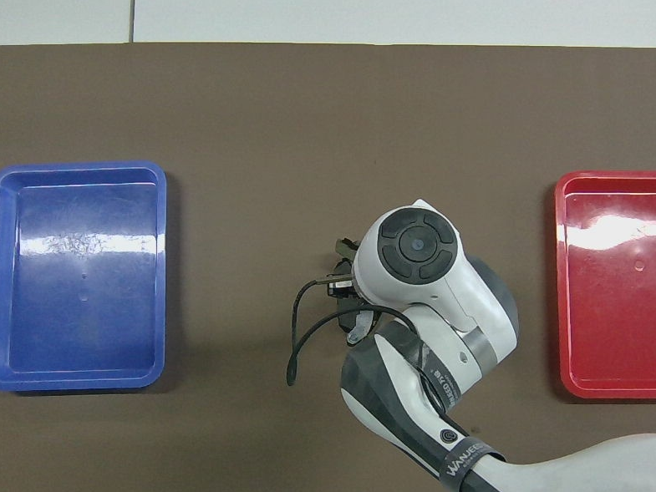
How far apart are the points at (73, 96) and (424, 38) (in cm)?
55.5
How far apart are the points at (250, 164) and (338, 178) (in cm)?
13.9
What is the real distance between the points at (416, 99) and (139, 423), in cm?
64.2
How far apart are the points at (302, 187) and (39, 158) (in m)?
0.409
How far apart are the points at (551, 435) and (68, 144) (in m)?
0.854
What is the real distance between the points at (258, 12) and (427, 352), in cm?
68.2
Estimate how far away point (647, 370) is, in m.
0.842
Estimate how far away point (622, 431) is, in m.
0.837
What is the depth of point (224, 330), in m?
0.850
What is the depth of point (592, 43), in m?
0.904
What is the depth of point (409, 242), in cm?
48.3
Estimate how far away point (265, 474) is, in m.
0.830
